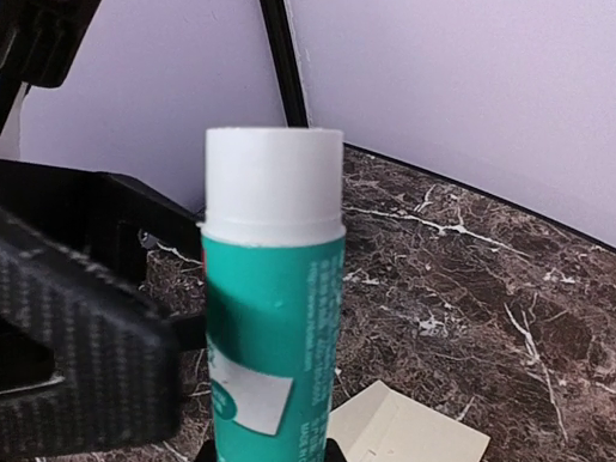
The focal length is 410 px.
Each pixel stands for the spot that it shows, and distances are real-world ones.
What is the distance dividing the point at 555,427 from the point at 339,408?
0.216 m

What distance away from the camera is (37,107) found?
0.422 m

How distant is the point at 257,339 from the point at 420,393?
358mm

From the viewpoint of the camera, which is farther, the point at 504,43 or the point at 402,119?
the point at 402,119

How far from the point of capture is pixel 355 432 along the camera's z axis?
34.6cm

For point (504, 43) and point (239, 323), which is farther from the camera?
point (504, 43)

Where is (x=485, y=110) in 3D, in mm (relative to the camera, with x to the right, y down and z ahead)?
(248, -167, 522)

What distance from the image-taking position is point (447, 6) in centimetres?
46.7

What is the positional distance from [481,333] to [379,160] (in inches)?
13.84

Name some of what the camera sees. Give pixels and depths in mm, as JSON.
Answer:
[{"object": "green glue stick", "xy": [273, 357], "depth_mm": 61}]

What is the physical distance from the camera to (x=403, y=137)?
0.652 m

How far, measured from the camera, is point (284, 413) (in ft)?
0.208

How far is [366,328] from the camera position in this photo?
43.3 centimetres

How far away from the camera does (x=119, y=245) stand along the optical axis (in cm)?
12.3

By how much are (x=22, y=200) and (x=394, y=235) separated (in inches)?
18.87

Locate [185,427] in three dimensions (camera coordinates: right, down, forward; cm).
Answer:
(-12.0, 19.9, 36.8)

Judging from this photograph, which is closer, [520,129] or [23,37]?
[23,37]

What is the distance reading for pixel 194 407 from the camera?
1.261 ft
